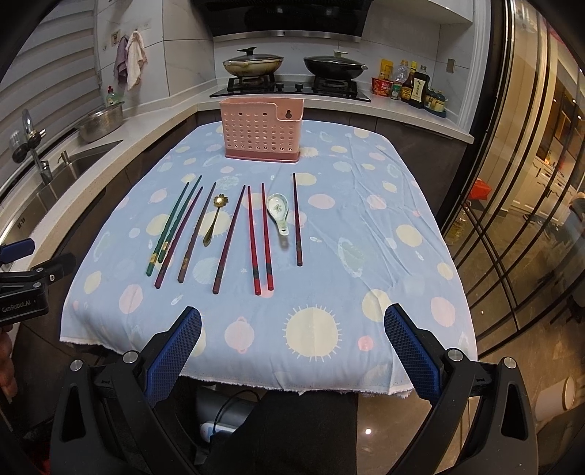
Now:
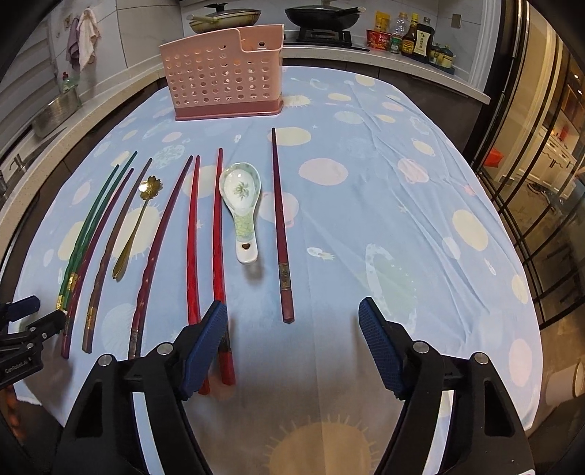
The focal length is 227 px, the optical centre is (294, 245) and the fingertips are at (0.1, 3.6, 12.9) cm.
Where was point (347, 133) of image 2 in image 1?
[339, 178]
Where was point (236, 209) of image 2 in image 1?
[275, 217]
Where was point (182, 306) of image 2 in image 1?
[248, 258]
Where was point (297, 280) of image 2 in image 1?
[304, 249]
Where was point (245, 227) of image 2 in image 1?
[282, 224]
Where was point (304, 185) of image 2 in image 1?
[310, 208]
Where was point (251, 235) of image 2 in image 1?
[285, 227]
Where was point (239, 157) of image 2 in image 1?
[275, 190]
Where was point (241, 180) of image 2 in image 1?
[277, 203]
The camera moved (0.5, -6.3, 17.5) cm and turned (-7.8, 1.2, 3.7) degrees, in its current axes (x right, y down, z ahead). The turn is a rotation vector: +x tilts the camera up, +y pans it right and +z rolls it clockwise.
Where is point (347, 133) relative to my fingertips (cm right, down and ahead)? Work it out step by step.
Same point in image 1: (339, 178)
Lens distortion: too large to triangulate
Depth by eye: about 26.7 cm
Right of the camera: about 7.0 cm
Down from the camera: about -14.7 cm
From the fingertips = (right, down, depth) - fingertips = (7.0, -14.7, 26.7) - (0.1, 3.6, 12.9) = (6.9, -18.3, 13.8) cm
Would closing now pinch that exact spot? no
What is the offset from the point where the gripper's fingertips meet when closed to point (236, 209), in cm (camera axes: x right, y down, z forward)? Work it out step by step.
Same point in image 1: (275, 217)
Lens distortion: small
Without the rotation = (275, 217) rotated by (7.8, -1.2, -3.7) degrees = (267, 186)
Disparity in x = 267 - 236 = 31 px
Pixels from centre = 267 - 294 = -27 px
Depth = (focal length * move right - pixels from centre * move ahead) / disparity = (227 * 0.5 - (-27) * 17.5) / 31 = (113.5 - (-472.5)) / 31 = 586 / 31 = 18.9 cm
Right of the camera: about -5.0 cm
Down from the camera: about -3.1 cm
From the fingertips = (right, down, depth) - fingertips = (-5.0, -3.1, 18.9) - (0.1, 3.6, 12.9) = (-5.1, -6.7, 6.0) cm
Would closing now pinch that exact spot? no
